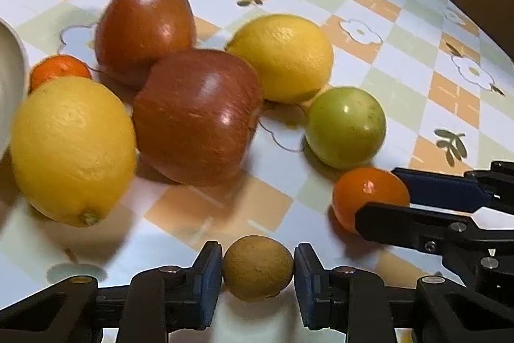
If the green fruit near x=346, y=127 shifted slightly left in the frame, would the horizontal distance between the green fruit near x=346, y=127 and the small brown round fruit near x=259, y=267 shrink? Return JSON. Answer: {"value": "yes"}
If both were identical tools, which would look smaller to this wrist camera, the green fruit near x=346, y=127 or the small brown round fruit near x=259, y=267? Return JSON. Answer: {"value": "the green fruit"}
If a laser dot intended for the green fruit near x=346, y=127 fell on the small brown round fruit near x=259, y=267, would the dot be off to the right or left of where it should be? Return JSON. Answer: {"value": "left"}
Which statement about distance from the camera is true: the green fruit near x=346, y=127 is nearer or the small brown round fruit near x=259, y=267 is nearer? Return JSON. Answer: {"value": "the small brown round fruit is nearer"}
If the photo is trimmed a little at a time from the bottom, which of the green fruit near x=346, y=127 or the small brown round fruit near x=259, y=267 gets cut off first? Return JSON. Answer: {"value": "the small brown round fruit"}
